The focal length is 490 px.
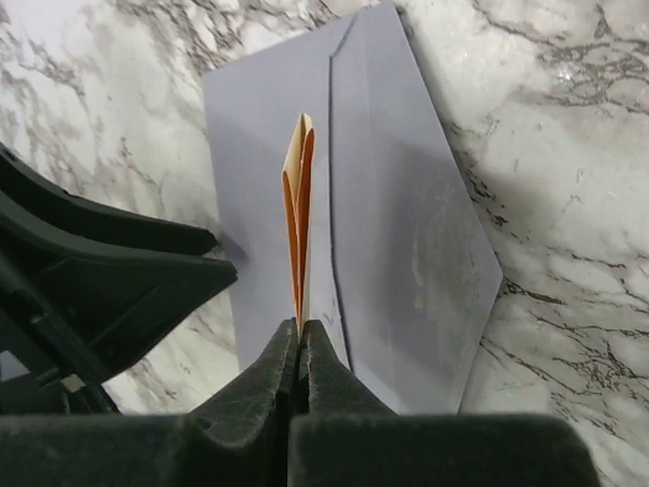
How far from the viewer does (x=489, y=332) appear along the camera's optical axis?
193 millimetres

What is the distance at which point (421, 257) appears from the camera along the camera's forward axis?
0.206 meters

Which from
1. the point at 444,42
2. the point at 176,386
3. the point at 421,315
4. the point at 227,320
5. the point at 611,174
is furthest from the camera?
the point at 176,386

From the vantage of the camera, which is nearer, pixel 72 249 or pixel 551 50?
pixel 551 50

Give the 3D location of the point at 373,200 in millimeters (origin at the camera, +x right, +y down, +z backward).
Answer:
(22, -19, -218)

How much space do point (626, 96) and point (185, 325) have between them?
0.278 metres

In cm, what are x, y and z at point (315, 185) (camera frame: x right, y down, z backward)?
(-0.5, -2.8, -23.8)

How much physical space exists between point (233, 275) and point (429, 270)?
107mm

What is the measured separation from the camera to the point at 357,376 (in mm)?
236

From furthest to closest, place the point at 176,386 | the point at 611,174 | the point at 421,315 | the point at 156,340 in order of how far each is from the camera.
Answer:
the point at 176,386
the point at 156,340
the point at 421,315
the point at 611,174

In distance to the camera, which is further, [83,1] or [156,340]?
[83,1]

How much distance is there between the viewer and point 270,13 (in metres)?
0.244

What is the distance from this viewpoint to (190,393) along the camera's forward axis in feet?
1.111

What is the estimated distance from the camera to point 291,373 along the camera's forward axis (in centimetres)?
10.0

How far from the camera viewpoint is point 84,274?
0.701 feet

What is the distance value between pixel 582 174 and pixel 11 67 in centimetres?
49.3

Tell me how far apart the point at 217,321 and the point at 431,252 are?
6.27 inches

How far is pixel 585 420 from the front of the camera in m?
0.174

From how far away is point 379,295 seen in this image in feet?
0.729

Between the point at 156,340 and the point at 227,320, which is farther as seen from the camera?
the point at 227,320

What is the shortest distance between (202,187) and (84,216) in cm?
7.1

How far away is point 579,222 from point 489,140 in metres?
0.044

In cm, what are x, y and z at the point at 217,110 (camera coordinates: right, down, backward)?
(-6.1, -7.5, -27.7)
